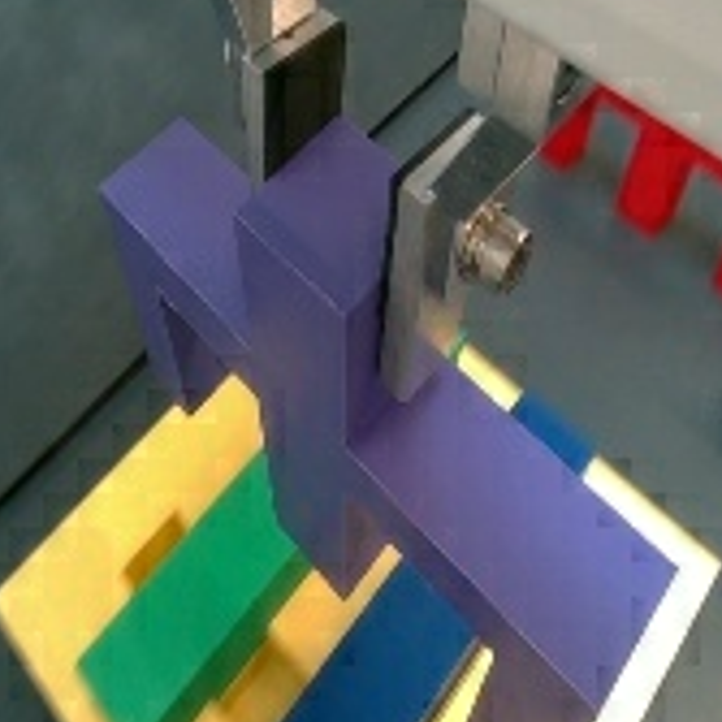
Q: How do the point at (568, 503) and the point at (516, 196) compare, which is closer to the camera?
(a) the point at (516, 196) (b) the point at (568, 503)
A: (b) the point at (568, 503)
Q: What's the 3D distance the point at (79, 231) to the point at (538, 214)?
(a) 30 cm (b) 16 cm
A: (a) 30 cm
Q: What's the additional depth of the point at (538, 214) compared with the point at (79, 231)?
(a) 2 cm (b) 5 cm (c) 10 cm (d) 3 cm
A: (c) 10 cm
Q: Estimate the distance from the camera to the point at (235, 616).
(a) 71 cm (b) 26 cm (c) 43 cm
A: (b) 26 cm
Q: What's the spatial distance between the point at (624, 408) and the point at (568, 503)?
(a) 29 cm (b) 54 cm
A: (a) 29 cm
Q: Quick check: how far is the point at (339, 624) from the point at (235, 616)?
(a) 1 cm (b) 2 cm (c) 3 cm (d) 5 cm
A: (d) 5 cm
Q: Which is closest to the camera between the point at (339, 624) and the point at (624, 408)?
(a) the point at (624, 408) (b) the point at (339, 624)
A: (b) the point at (339, 624)
